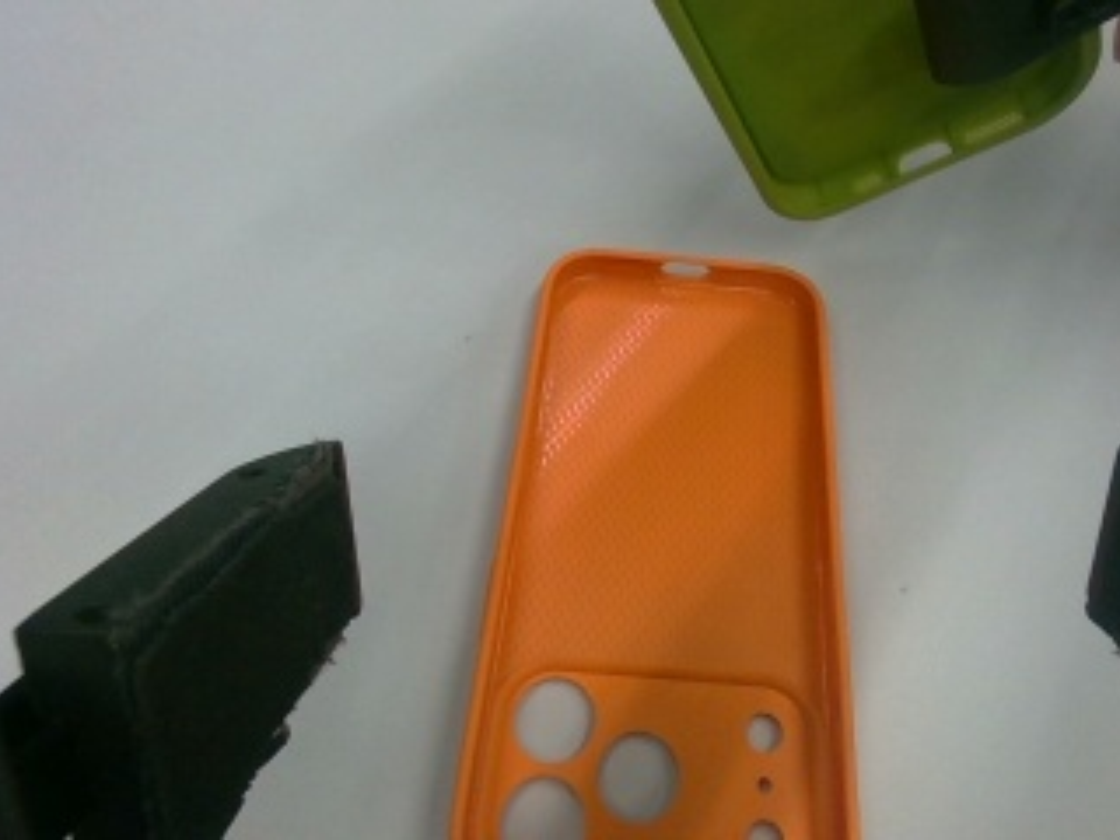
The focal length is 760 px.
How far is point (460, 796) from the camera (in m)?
0.143
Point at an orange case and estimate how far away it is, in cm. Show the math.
Position in the image: (666, 603)
Edge pixels: (502, 546), (838, 546)
Size in pixels = 838 − 502 = 336 px
Actual size ≈ 7.6 cm
Distance from the camera = focal length × actual size / size in pixels = 760 × 7.6 / 336 = 17.2 cm
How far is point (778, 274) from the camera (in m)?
0.206
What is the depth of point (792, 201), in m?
0.189
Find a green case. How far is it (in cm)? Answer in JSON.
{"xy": [841, 120], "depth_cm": 17.2}
